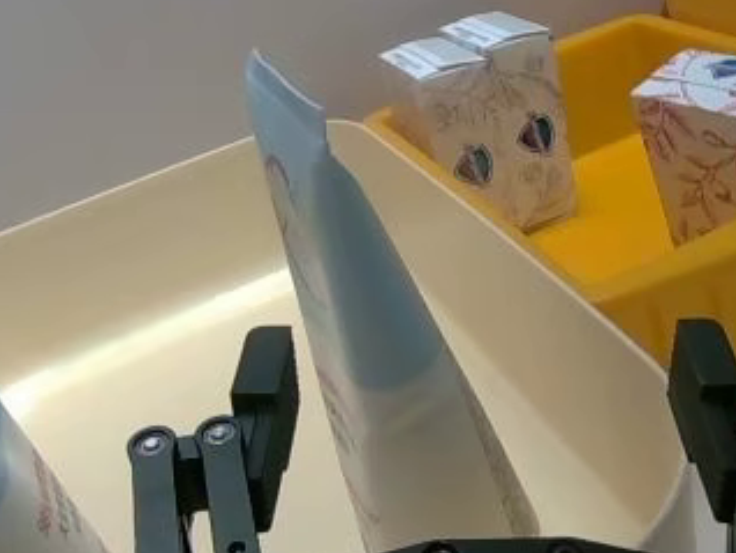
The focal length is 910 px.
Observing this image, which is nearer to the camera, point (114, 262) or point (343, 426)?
point (343, 426)

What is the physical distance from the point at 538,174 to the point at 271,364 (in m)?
0.297

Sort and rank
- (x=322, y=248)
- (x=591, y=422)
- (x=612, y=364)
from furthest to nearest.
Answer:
(x=591, y=422) > (x=612, y=364) > (x=322, y=248)

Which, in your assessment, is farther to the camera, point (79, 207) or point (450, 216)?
point (79, 207)

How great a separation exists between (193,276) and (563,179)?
20.0 centimetres

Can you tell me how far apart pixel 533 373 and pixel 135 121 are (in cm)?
25.2

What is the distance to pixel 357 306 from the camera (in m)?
0.189

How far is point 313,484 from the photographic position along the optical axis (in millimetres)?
359

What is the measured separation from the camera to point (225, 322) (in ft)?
1.588

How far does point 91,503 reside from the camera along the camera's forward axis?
0.392 metres

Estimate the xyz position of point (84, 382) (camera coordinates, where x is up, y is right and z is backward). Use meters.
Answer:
(-0.052, -0.140, -0.474)

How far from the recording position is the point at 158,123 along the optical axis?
0.467 meters

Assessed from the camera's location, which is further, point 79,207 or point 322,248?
point 79,207

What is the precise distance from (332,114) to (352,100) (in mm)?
14

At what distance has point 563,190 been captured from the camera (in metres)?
0.453

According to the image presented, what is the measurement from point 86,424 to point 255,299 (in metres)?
0.103

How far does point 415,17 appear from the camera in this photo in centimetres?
48.3

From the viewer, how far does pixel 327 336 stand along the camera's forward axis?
20.1 cm

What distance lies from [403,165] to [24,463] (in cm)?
21.8

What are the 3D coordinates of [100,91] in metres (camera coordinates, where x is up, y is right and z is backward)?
(0.091, -0.131, -0.453)

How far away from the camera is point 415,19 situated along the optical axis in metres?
0.484

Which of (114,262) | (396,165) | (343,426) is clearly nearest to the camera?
(343,426)

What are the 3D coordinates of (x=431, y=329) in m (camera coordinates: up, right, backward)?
(-0.011, 0.014, -0.198)
